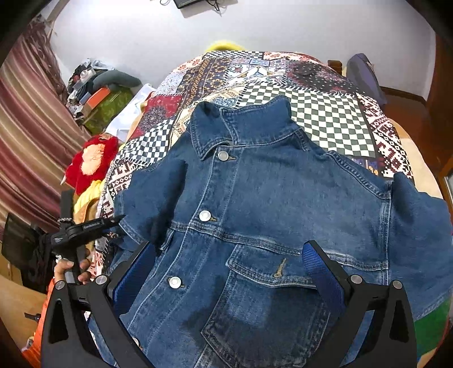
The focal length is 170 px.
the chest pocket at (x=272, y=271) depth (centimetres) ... 17.5
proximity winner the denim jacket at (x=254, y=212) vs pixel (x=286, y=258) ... pixel (x=286, y=258)
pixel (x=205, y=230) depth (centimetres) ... 23.4
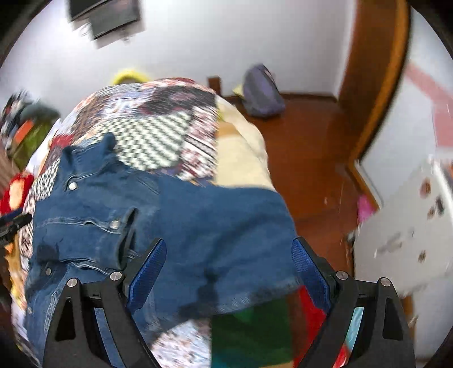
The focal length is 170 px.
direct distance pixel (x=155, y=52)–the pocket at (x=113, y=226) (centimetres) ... 143.2
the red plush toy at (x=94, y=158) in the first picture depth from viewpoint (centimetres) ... 53.9
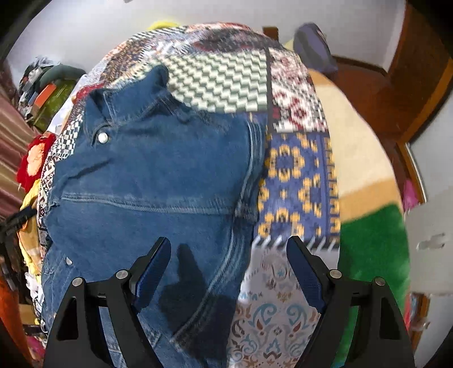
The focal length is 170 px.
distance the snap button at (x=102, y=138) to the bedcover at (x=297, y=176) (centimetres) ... 29.5
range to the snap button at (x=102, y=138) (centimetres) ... 22.4
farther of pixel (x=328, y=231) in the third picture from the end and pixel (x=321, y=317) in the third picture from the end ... pixel (x=328, y=231) in the third picture from the end
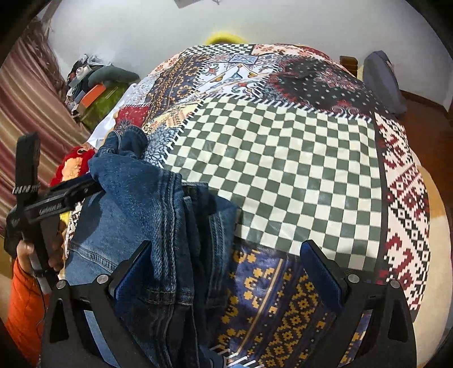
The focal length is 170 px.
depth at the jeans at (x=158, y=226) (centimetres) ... 10.9
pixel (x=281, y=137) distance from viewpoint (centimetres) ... 20.5
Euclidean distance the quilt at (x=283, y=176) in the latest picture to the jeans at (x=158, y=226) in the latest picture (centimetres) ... 14.0
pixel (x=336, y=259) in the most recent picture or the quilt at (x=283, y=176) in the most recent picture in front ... pixel (x=336, y=259) in the most recent picture
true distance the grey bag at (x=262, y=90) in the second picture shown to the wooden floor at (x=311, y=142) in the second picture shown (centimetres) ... 56.8
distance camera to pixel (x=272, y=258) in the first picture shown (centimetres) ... 19.0
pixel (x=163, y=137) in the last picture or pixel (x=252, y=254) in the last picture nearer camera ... pixel (x=252, y=254) in the last picture
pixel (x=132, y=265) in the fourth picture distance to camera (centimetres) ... 7.6
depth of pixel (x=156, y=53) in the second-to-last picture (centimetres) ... 38.7
